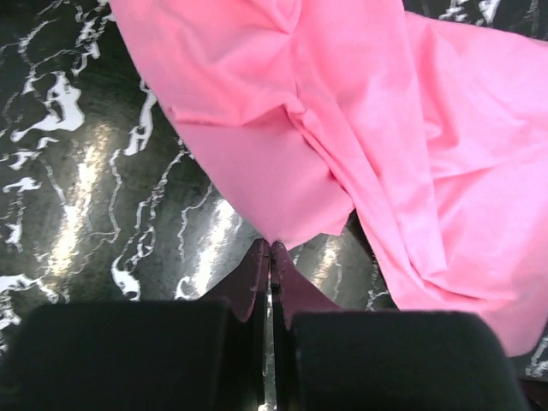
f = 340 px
From the camera, how far is the pink t-shirt at x=360, y=128?
26 centimetres
Tell me how far into the scene the spot at x=43, y=209 sits, measured from the camera.
25 centimetres
How far apart, point to point, are the pink t-shirt at x=360, y=128 and the spot at x=238, y=158?
10 centimetres
distance camera the spot at x=78, y=111
24 centimetres
farther from camera: the spot at x=163, y=284 than the spot at x=238, y=158?
yes
Depth of the spot at x=312, y=168 from the viewer?
24 centimetres
Can you measure the spot at x=281, y=32 to the spot at x=312, y=168?
10 centimetres
